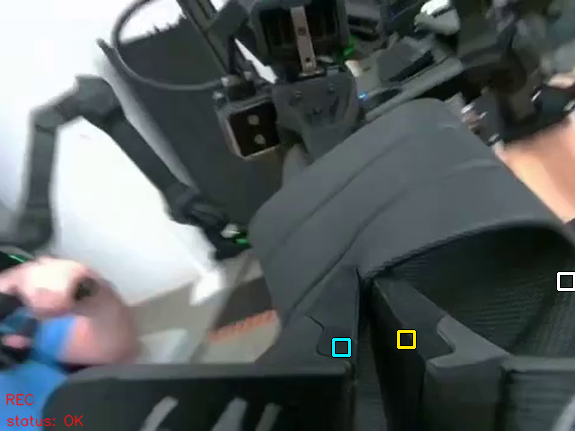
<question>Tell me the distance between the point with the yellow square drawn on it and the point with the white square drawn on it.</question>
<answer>roughly 3.8 inches</answer>
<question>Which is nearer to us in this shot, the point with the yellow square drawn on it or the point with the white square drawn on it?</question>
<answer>Closer: the point with the yellow square drawn on it</answer>
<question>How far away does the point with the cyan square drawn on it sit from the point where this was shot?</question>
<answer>Looks like 2.4 inches.</answer>
